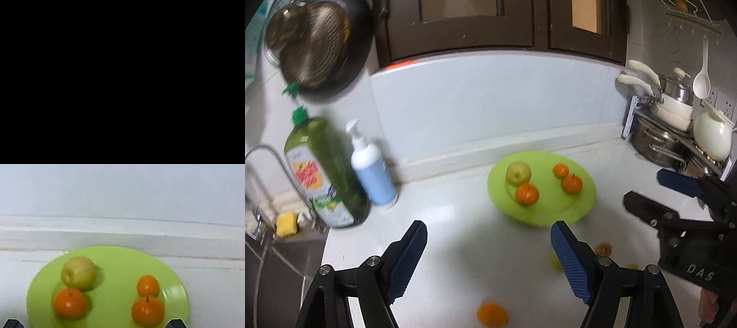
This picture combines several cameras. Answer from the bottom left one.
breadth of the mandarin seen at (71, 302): 0.045 meters
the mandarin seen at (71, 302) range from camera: 0.317 meters
